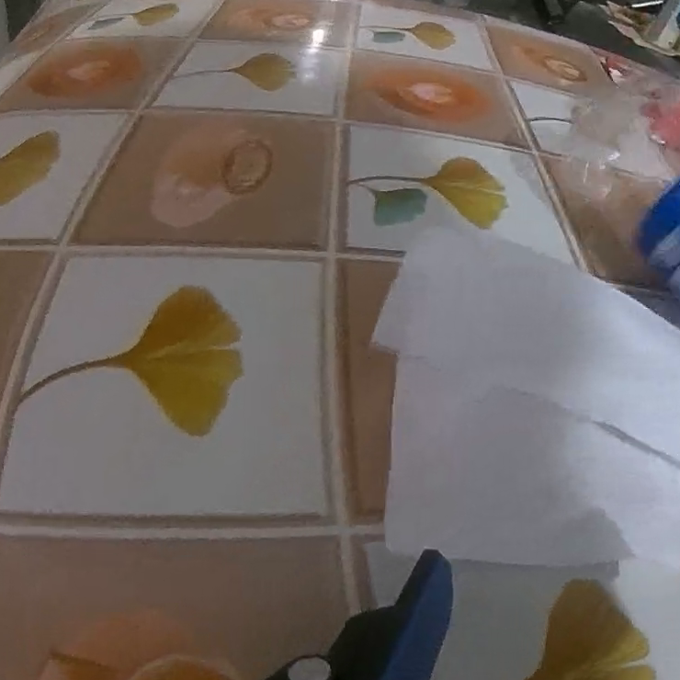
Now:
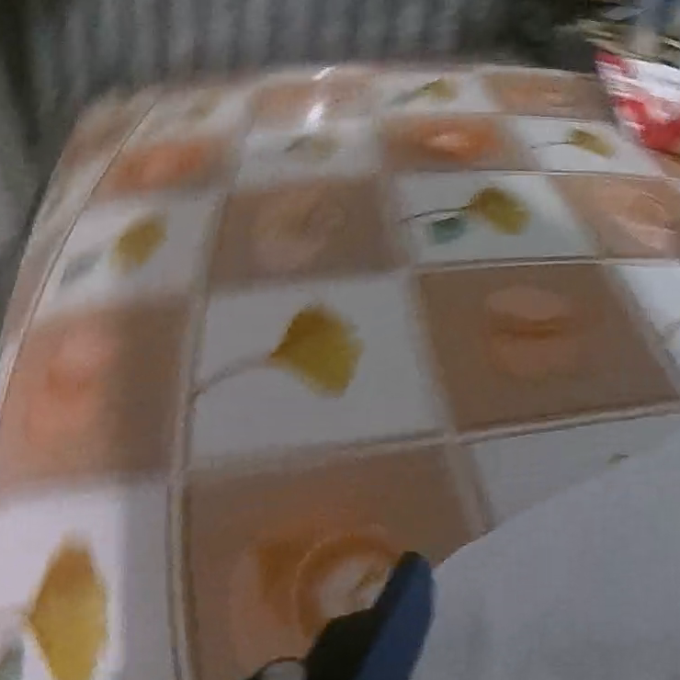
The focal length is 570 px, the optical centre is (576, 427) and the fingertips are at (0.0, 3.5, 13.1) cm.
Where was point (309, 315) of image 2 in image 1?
[187, 300]
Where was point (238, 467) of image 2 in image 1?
[55, 524]
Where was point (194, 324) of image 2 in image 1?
[45, 289]
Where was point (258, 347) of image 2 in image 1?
[114, 339]
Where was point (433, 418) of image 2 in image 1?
[322, 492]
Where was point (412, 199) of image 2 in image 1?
[362, 158]
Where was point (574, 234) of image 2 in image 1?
[551, 236]
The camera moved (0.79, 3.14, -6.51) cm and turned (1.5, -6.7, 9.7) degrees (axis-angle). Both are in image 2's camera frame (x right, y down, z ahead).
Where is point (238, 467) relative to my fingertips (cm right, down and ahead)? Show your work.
In image 1: (55, 524)
Lens distortion: too large to triangulate
Depth ≈ 16.5 cm
Right of the camera ≈ -11.2 cm
Down from the camera ≈ 1.3 cm
From the fingertips = (right, down, depth) - fingertips = (-11.2, 1.3, 16.5) - (0.0, 3.5, 13.1) = (-11.2, -2.2, 3.4) cm
Would the fingertips close on that exact spot? no
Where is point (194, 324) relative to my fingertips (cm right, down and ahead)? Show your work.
In image 1: (45, 289)
Lens distortion: too large to triangulate
Depth ≈ 19.6 cm
Right of the camera ≈ -16.0 cm
Down from the camera ≈ -4.3 cm
From the fingertips = (right, down, depth) - fingertips = (-16.0, -4.3, 19.6) - (0.0, 3.5, 13.1) = (-16.0, -7.8, 6.5) cm
Would the fingertips close on that exact spot? no
